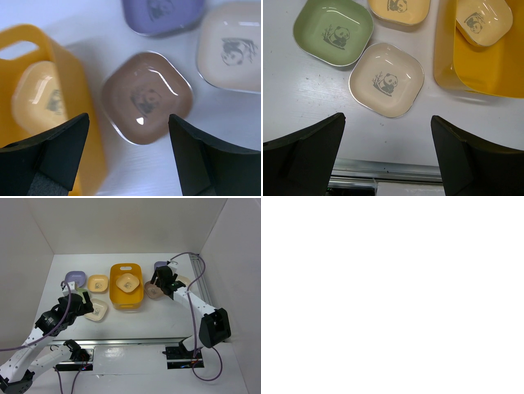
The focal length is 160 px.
In 3D, how far are the fingertips from the cream plate located at (x=386, y=79), in cm?

around 22.9 cm

